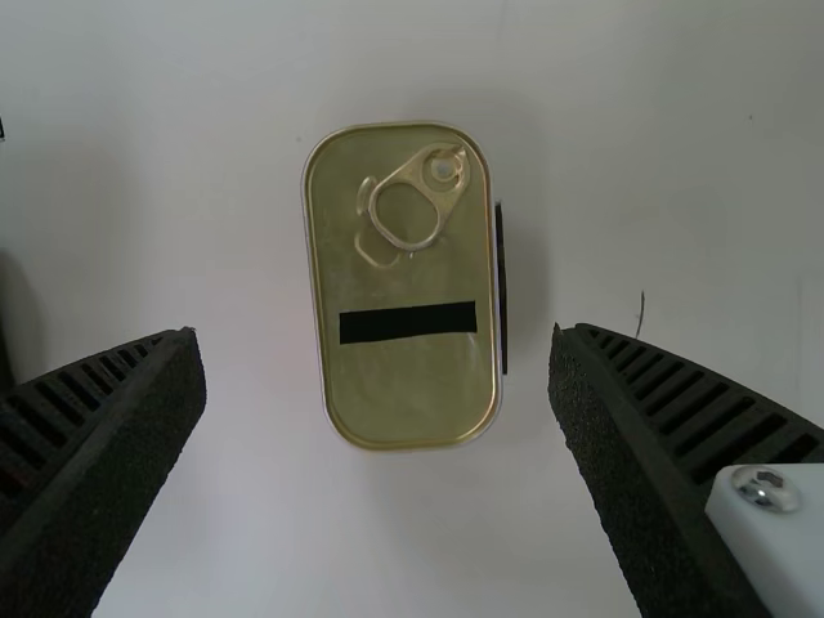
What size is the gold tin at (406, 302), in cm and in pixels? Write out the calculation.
Real size ≈ 10.1 cm
Edge pixels: (391, 124), (419, 447)
Apparent size = √((419 − 391)² + (447 − 124)²) = 324 px
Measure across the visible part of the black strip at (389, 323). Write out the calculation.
Real size ≈ 4.3 cm
Edge pixels: (340, 328), (475, 316)
Apparent size = √((475 − 340)² + (328 − 316)²) = 136 px
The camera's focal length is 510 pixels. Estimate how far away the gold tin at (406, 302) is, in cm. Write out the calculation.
Distance = focal length × real size / apparent size = 510 × 10.1 / 324 = 15.9 cm
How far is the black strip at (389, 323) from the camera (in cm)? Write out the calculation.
Distance = focal length × real size / apparent size = 510 × 4.3 / 136 = 16.1 cm
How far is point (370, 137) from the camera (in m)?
0.151
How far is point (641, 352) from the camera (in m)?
0.100
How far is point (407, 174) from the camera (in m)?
0.152
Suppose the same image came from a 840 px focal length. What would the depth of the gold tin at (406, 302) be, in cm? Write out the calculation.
Distance = focal length × real size / apparent size = 840 × 10.1 / 324 = 26.2 cm
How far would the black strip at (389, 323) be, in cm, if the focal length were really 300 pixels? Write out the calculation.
Distance = focal length × real size / apparent size = 300 × 4.3 / 136 = 9.5 cm
